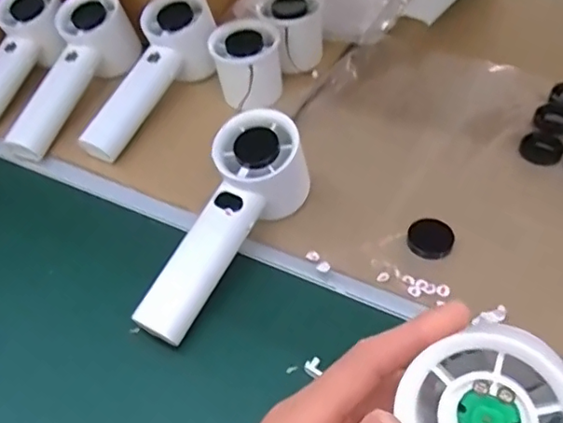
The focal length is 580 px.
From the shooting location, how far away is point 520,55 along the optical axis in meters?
0.531

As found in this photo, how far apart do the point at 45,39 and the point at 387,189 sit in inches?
13.00

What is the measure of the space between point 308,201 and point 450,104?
152mm

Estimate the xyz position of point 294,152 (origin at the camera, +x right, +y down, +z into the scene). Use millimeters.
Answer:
(8, -37, 366)

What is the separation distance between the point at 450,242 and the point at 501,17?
0.282 meters

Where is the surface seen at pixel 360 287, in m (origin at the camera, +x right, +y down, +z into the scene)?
(0.050, 0.048, 0.365)

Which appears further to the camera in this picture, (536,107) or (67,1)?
(67,1)

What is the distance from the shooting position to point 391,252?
373 mm

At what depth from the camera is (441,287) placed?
0.356m

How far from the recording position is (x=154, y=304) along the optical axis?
349 millimetres

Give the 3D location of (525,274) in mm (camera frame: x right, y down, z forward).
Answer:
(153, 39, 360)

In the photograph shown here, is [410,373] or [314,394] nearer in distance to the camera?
[410,373]

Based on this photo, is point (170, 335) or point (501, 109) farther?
point (501, 109)

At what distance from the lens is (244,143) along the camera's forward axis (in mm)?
378

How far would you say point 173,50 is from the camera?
47.3cm

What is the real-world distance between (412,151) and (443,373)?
0.866 ft

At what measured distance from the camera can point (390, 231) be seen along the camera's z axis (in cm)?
38.3

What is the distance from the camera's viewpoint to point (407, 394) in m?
0.193

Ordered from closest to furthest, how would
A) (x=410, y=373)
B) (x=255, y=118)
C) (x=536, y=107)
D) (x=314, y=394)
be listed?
(x=410, y=373), (x=314, y=394), (x=255, y=118), (x=536, y=107)

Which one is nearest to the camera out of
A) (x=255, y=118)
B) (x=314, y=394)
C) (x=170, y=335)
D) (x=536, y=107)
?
(x=314, y=394)

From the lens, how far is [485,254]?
1.212 ft

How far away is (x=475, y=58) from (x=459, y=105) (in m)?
0.101

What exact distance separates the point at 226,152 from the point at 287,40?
0.144 meters
